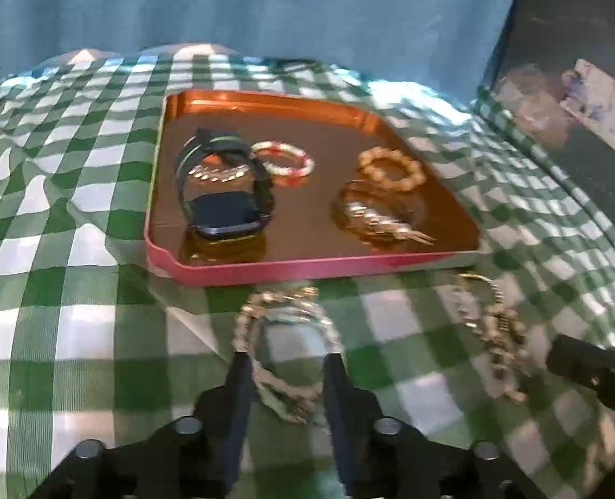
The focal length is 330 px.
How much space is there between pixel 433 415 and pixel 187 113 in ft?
1.135

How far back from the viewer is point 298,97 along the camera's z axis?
36.7 centimetres

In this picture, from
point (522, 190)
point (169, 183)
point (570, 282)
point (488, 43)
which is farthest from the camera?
point (488, 43)

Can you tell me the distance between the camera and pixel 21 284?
0.457 ft

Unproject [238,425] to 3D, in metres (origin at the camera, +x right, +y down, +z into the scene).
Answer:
(-0.017, 0.045, 0.076)

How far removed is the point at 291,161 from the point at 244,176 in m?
0.050

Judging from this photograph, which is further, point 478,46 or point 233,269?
point 478,46

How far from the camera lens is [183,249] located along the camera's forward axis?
19.0 centimetres

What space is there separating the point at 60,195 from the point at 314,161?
0.218 meters

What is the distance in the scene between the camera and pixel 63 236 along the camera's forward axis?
6.65 inches

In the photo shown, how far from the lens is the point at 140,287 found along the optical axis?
16.2cm

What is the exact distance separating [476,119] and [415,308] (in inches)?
23.32

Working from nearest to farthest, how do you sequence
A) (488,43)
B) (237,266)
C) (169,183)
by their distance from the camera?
(237,266) < (169,183) < (488,43)

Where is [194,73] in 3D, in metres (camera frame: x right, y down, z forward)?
(-0.159, -0.260, 0.419)

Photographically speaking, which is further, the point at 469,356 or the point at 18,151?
the point at 18,151

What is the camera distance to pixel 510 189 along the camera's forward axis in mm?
400

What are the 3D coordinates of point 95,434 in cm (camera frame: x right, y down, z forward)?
(-9.0, 7.8, 10.5)

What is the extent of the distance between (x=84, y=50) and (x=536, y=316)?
0.700 metres

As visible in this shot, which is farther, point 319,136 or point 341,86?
point 341,86

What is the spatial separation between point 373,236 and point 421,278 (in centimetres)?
4.7

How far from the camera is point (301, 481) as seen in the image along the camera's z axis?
0.117 m

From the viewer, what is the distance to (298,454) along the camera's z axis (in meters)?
0.125

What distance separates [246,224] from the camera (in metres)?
0.199
